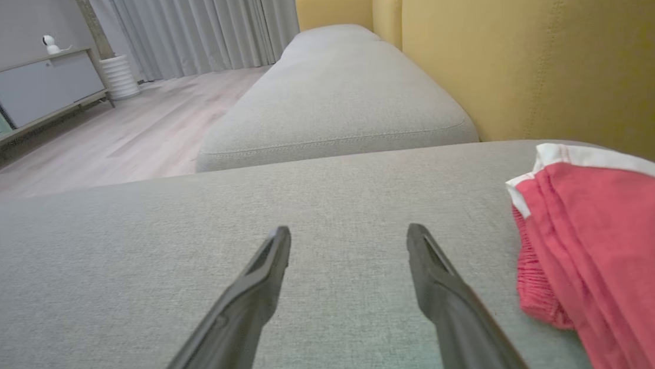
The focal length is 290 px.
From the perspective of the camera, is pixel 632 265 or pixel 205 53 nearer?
pixel 632 265

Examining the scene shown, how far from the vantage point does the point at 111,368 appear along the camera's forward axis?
0.522ft

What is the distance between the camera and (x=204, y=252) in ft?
0.758

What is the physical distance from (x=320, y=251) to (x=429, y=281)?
142 millimetres

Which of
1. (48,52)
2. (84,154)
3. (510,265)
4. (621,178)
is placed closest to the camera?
(621,178)

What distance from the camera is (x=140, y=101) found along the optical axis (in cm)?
274.6

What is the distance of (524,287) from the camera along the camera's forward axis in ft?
0.512

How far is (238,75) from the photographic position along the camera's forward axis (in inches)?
123.70

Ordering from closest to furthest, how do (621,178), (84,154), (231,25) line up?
(621,178)
(84,154)
(231,25)

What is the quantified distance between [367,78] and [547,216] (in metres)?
0.641

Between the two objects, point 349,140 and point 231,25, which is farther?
point 231,25

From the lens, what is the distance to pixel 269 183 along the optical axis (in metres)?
0.327

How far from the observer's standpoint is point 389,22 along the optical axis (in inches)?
60.44

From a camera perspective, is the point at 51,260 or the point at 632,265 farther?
the point at 51,260

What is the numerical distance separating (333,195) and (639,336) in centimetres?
22.6

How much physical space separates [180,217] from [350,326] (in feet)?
0.665

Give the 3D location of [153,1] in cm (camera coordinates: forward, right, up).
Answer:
(323.1, -181.2, 190.1)

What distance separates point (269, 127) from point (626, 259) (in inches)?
21.22

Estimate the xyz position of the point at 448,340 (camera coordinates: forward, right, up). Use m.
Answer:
(0.067, 0.030, -0.038)

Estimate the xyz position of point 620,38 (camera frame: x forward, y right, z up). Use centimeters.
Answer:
(38.0, 40.6, 20.5)

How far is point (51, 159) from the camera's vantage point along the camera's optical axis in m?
1.754

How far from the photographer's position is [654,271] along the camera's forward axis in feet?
0.360

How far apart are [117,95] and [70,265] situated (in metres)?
3.276
